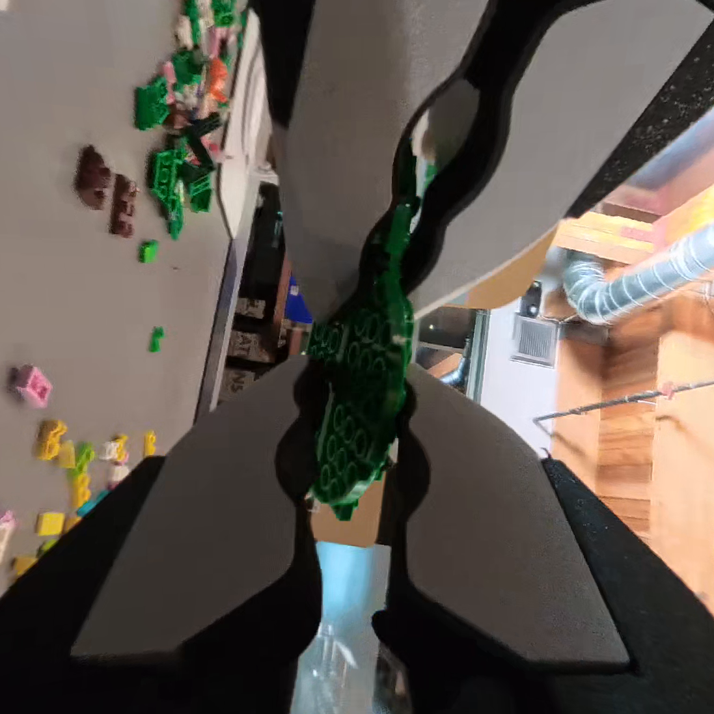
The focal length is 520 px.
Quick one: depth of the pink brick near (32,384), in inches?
6.4 inches
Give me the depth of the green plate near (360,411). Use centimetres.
11.8 centimetres
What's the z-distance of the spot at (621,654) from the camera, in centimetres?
6.0 centimetres
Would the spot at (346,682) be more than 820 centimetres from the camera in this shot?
no
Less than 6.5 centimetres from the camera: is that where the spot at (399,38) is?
no
